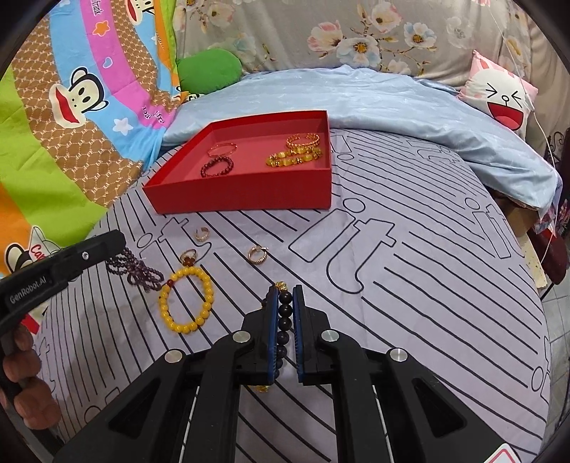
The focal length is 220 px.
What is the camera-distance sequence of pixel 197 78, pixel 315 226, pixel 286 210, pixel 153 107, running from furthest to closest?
1. pixel 197 78
2. pixel 153 107
3. pixel 286 210
4. pixel 315 226

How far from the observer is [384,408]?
0.05m

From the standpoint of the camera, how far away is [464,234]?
0.611 ft

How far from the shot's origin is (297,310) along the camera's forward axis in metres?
0.09

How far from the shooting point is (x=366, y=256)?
0.626ft

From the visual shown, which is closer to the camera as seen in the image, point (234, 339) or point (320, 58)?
point (234, 339)

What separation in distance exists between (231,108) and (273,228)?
44.9cm

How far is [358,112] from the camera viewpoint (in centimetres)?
37.7

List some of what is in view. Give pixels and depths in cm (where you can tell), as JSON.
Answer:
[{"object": "yellow bracelet", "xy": [185, 303]}, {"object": "bed", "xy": [410, 285], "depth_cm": 16.4}]

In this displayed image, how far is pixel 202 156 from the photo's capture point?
379mm

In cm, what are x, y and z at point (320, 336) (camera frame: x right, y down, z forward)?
(1.2, 3.4, 7.3)

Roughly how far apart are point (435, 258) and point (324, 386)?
151 millimetres

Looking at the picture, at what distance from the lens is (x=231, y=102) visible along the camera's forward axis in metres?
0.56

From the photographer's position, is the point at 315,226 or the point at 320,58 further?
the point at 320,58

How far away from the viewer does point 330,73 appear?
745 mm

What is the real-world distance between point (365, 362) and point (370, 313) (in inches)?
4.16

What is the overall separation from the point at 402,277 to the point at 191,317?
18.5 cm

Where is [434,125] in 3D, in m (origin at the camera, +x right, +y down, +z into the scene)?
(0.308, -0.237, 0.337)
